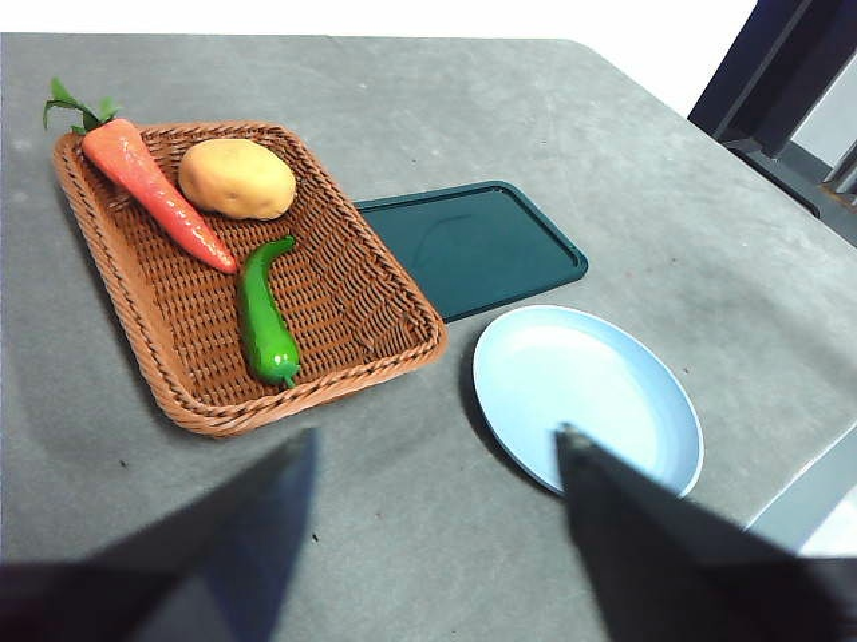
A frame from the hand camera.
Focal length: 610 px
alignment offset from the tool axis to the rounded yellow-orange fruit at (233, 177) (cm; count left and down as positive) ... (+16.2, -1.0)
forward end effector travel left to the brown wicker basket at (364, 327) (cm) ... 32.8
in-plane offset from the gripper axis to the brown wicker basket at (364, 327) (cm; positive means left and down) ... (+5.7, +9.8)
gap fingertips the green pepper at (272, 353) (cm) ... 28.8
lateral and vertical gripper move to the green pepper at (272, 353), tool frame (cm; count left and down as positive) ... (+10.9, +8.8)
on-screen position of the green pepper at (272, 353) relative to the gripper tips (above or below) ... above
